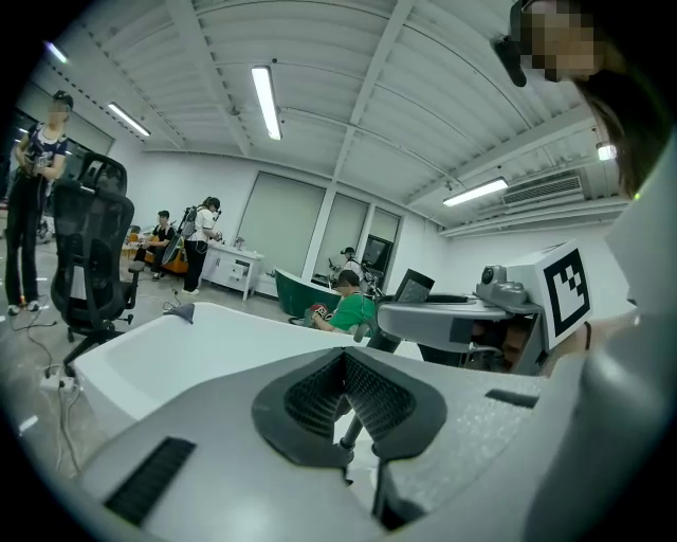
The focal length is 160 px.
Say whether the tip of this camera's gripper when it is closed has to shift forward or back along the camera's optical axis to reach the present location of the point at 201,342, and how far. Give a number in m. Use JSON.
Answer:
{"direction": "forward", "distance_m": 0.481}

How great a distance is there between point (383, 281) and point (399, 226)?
1.375 metres

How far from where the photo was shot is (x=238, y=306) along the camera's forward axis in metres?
2.184

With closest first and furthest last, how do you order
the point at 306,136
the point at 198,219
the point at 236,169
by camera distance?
1. the point at 198,219
2. the point at 306,136
3. the point at 236,169

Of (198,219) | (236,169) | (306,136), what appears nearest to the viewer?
(198,219)

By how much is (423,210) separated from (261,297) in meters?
4.007

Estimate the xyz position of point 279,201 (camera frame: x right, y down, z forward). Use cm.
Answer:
(-126.9, -144.5, 311.9)

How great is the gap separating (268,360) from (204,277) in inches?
102.08

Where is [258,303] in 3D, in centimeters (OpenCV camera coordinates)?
(-141.8, 58.7, 259.1)

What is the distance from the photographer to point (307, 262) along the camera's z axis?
125.64 inches

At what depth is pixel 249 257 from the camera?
2.489 m

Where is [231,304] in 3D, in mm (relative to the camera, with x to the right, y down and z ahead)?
(-1658, 529, 2142)

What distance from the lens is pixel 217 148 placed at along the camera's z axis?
2.480m

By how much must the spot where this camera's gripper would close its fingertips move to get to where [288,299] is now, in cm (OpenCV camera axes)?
(-83.5, 41.8, 236.7)

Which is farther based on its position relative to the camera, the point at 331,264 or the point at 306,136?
the point at 331,264

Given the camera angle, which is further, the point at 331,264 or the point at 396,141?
the point at 331,264

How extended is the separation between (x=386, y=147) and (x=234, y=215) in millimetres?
3119

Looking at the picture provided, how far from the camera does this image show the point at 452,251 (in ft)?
11.830

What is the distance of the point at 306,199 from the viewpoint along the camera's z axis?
3.215 meters

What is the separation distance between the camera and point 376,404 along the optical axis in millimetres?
84

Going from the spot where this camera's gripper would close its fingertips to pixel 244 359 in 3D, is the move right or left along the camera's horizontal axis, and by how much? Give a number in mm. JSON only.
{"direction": "left", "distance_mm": 497}

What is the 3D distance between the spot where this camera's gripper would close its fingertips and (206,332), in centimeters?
88.7

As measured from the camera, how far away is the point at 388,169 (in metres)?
2.551

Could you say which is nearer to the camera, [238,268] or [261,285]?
[238,268]

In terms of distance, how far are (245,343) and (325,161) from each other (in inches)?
129.30

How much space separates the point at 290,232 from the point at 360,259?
1.605 m

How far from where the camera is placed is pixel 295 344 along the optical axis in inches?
32.56
